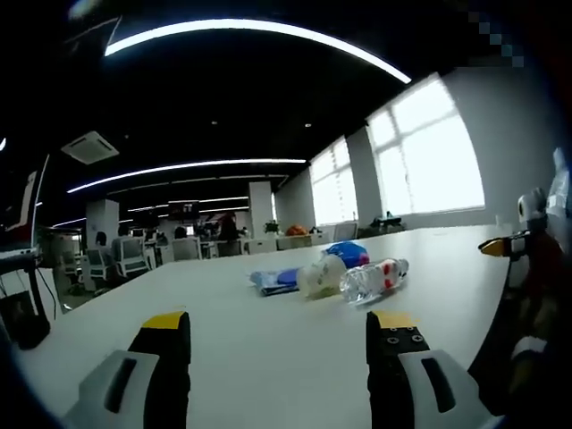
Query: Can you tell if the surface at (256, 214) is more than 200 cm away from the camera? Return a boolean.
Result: True
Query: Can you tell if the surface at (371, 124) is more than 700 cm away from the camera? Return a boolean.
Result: False
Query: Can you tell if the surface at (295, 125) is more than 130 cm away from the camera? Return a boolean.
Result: True
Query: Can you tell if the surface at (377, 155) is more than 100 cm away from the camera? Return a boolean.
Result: True
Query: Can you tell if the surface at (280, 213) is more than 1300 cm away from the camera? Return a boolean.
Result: False
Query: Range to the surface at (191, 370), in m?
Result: Approx. 0.137 m.
